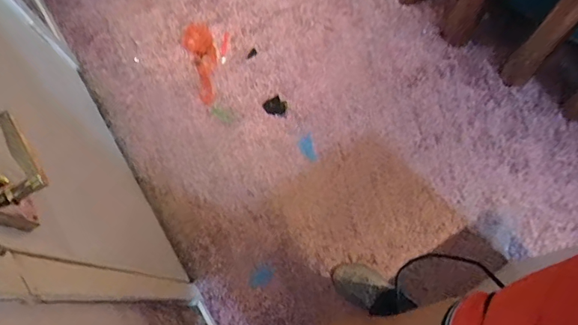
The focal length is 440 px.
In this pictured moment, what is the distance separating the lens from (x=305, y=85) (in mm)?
1631

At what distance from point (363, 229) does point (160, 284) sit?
2.209 ft

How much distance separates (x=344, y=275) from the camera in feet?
4.377

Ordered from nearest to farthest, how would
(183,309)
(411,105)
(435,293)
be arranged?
(183,309), (435,293), (411,105)

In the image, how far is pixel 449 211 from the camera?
4.758 feet

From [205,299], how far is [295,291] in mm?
282

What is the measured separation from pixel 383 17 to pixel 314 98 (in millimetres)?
406

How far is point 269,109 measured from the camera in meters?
1.589

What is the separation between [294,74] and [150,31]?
590 mm

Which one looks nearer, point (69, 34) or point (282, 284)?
point (282, 284)

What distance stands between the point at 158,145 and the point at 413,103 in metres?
0.916

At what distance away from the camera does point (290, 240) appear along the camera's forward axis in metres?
1.438

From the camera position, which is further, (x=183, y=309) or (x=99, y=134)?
(x=99, y=134)

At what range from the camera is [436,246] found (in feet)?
4.625

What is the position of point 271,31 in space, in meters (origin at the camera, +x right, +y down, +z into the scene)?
(-0.067, -0.497, 1.690)

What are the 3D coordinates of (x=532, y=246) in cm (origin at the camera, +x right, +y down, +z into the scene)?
(78.1, 27.0, 142.4)

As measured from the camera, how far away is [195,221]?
1474 mm

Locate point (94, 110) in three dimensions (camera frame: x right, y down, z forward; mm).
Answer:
(-681, -182, 1548)

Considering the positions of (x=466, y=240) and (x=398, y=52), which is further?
(x=398, y=52)

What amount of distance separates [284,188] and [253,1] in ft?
2.492

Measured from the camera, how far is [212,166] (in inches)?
60.20

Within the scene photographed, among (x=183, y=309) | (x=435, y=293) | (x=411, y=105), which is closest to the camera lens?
(x=183, y=309)

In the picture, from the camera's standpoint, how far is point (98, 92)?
1.627m
